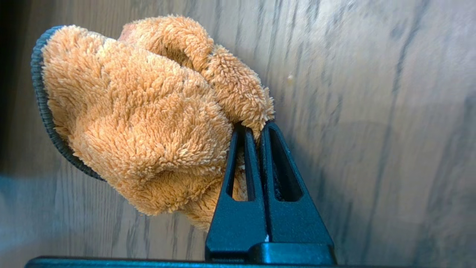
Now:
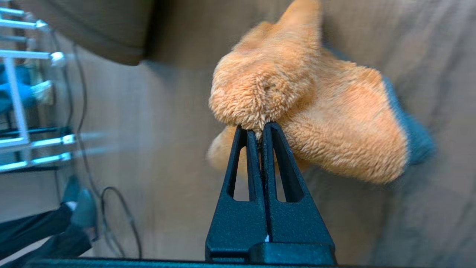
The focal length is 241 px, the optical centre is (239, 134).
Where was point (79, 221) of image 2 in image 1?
out of view
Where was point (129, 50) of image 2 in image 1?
out of view
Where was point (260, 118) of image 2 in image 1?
moved
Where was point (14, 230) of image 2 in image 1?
out of view
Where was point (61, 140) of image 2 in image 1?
out of view
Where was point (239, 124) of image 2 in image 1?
moved
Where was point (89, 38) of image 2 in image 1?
out of view
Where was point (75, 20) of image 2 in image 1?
out of view
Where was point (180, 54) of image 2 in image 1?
out of view
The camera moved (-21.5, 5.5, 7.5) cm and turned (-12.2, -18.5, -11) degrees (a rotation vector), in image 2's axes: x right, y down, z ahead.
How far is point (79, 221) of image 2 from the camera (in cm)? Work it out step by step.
In image 1: out of view, so can't triangulate
Depth ≈ 97.0 cm
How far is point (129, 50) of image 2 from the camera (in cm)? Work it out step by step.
In image 1: out of view, so can't triangulate
Depth ≈ 34.9 cm
